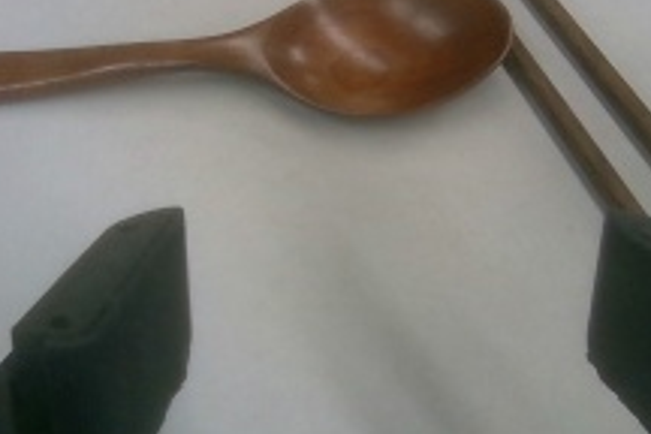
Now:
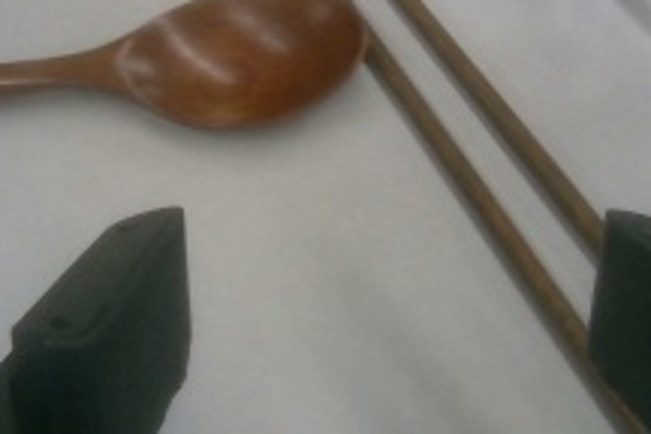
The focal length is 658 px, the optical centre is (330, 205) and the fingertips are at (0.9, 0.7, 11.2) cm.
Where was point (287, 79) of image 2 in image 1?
[429, 70]
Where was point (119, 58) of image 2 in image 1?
[255, 43]
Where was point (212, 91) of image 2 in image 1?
[350, 79]
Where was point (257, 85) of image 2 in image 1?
[394, 75]
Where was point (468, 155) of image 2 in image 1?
[605, 153]
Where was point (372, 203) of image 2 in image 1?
[507, 198]
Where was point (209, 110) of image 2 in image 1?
[347, 96]
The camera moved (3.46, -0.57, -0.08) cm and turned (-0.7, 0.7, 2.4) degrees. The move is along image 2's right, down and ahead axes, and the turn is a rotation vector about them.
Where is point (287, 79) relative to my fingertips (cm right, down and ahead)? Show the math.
Match in image 1: (429, 70)
Lens distortion: small
With the camera's turn undone = (429, 70) rotated by (0.7, -0.7, -2.4) degrees = (415, 58)
Disparity in x = 415 - 287 = 128 px
Pixels from centre = 415 - 330 = 85 px
Depth = (focal length · move right - pixels from centre · move ahead) / disparity = (658 · 3.46 - 85 · (-0.08)) / 128 = (2276.68 - (-6.8)) / 128 = 2283.48 / 128 = 17.8 cm
Right of the camera = (x - centre x) · depth / focal length = (287 - 330) · 17.8 / 658 = -1.2 cm
Down from the camera = (y - centre y) · depth / focal length = (79 - 205) · 17.8 / 658 = -3.4 cm
Offset = (right, down, depth) - fingertips = (-1.2, -3.4, 17.8) - (0.9, 0.7, 11.2) = (-2.1, -4.1, 6.6) cm
Would the fingertips close on that exact spot? no
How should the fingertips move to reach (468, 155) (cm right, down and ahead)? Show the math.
Match in image 1: (605, 153)
Lens distortion: small
With the camera's turn undone = (605, 153) rotated by (0.7, -0.7, -2.4) degrees = (593, 134)
Disparity in x = 593 - 468 = 125 px
Pixels from centre = 593 - 330 = 263 px
Depth = (focal length · move right - pixels from centre · move ahead) / disparity = (658 · 3.46 - 263 · (-0.08)) / 125 = (2276.68 - (-21.04)) / 125 = 2297.72 / 125 = 18.4 cm
Right of the camera = (x - centre x) · depth / focal length = (468 - 330) · 18.4 / 658 = 3.9 cm
Down from the camera = (y - centre y) · depth / focal length = (155 - 205) · 18.4 / 658 = -1.4 cm
Offset = (right, down, depth) - fingertips = (3.9, -1.4, 18.4) - (0.9, 0.7, 11.2) = (3.0, -2.1, 7.2) cm
Would the fingertips close on that exact spot? no
